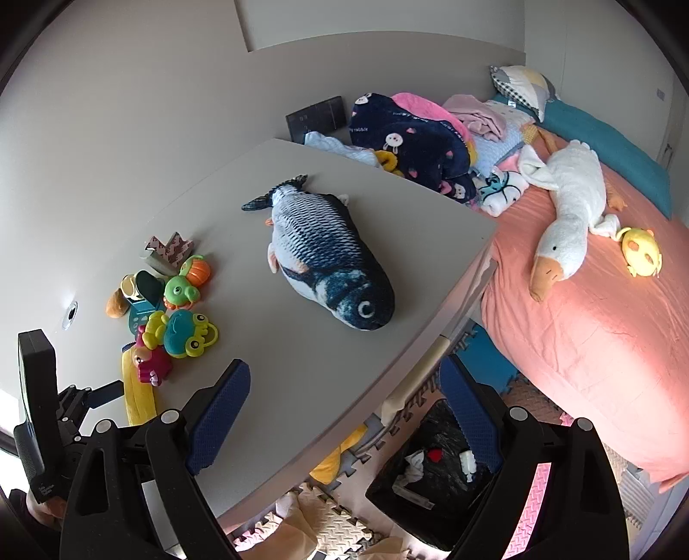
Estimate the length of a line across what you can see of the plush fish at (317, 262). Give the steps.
Real size ≈ 7.4 cm
Edge pixels: (286, 279), (361, 240)
Size in pixels = √((361 - 286)² + (279 - 240)²) = 85 px
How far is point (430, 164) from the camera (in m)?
0.453
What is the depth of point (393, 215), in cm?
30.1
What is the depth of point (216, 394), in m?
0.083
